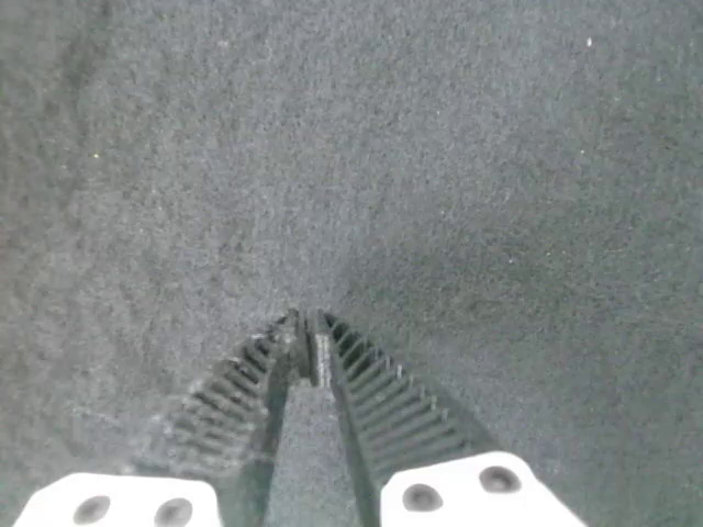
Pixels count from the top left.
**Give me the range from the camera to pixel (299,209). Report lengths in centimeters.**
It's roughly 13.5 cm from the lens.

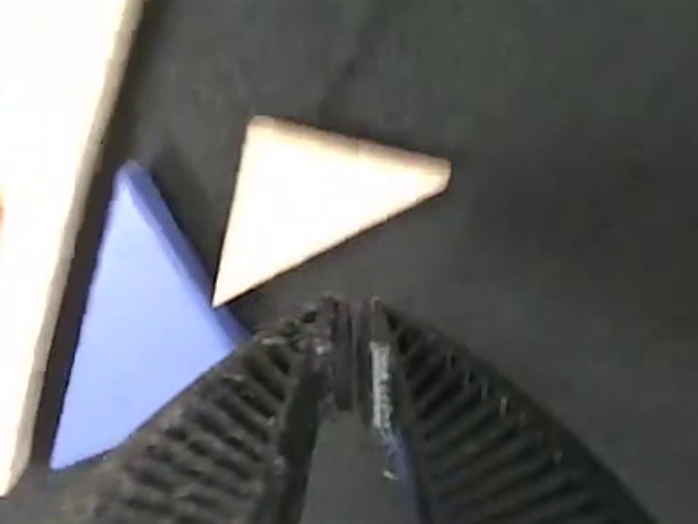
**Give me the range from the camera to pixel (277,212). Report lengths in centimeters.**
It's roughly 14.3 cm from the lens.

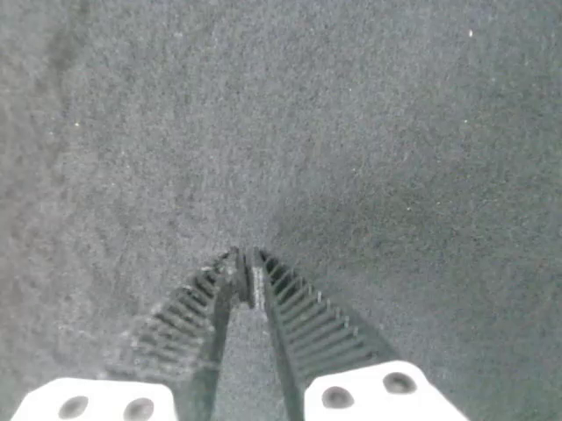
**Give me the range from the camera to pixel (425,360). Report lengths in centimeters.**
It's roughly 15.0 cm from the lens.

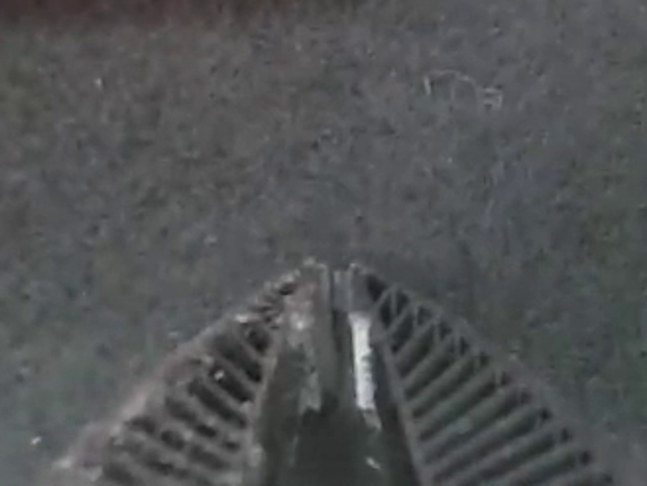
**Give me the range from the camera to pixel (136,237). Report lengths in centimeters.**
It's roughly 12.4 cm from the lens.

